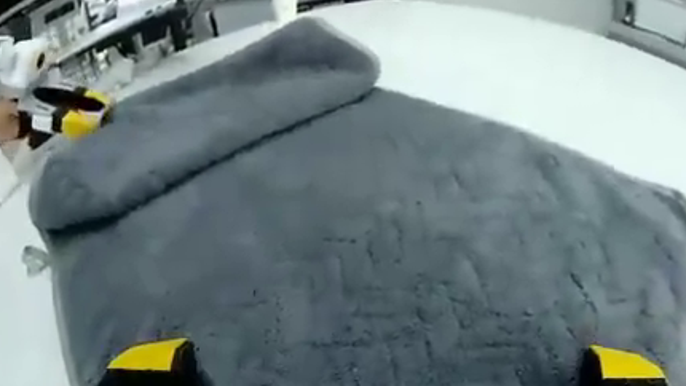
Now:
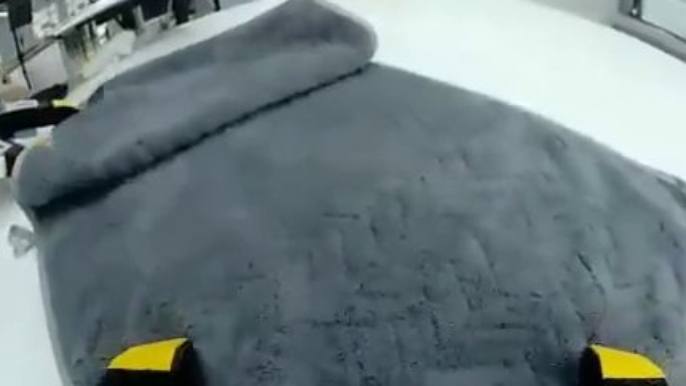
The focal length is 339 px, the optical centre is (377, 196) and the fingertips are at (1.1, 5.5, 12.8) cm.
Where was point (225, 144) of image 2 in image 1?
[234, 169]
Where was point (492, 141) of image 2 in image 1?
[485, 162]
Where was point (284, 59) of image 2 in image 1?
[288, 85]
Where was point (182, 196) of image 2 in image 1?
[192, 221]
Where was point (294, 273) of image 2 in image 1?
[296, 296]
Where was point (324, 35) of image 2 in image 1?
[327, 61]
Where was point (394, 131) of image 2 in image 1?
[392, 156]
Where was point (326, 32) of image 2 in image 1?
[328, 58]
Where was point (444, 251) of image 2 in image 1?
[437, 273]
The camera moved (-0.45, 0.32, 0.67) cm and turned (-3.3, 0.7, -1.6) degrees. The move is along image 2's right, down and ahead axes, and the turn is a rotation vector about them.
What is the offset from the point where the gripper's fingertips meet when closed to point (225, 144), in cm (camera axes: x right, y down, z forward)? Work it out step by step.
In image 1: (234, 169)
Lens distortion: small
With the camera's turn undone = (234, 169) rotated by (3.3, -0.7, 1.6) degrees = (229, 145)
Shift in x = 229 - 225 = 4 px, too small to triangulate
Estimated depth ≈ 20.8 cm
Right of the camera ≈ -10.1 cm
Down from the camera ≈ -3.5 cm
Offset = (right, down, depth) - fingertips = (-10.1, -3.5, 20.8) - (1.1, 5.5, 12.8) = (-11.2, -9.0, 8.0) cm
Between the fingers? no
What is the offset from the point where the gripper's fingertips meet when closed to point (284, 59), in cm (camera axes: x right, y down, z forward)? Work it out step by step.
In image 1: (288, 85)
Lens distortion: too large to triangulate
Estimated depth ≈ 27.6 cm
Right of the camera ≈ -8.3 cm
Down from the camera ≈ -12.2 cm
Offset = (right, down, depth) - fingertips = (-8.3, -12.2, 27.6) - (1.1, 5.5, 12.8) = (-9.4, -17.7, 14.8) cm
Between the fingers? no
